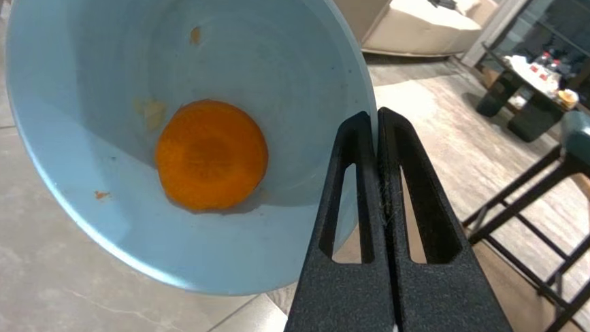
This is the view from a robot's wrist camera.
Compare the spot at pixel 230,322 with the spot at pixel 395,32: which one is closer to the camera?
Options: the spot at pixel 395,32 | the spot at pixel 230,322

the spot at pixel 230,322

please estimate depth for the spot at pixel 58,268
Options: 33.5 inches | 244.5 inches | 65.0 inches | 126.1 inches

33.5 inches

I'm wondering how far the spot at pixel 28,219 is from the spot at pixel 230,322.
Options: 6.3 inches | 17.3 inches | 10.5 inches

17.3 inches

What's the 3D distance the spot at pixel 58,268 to the spot at pixel 395,32?
Options: 79.9 inches | 131.6 inches

79.9 inches

I want to know how far the spot at pixel 28,219 is from the camera.
Options: 35.2 inches | 73.7 inches

35.2 inches

please estimate depth for the spot at pixel 85,250
Options: 75.8 inches | 35.7 inches

35.7 inches

distance camera the spot at pixel 546,0
Options: 162.7 inches | 45.6 inches | 86.2 inches | 24.2 inches

162.7 inches

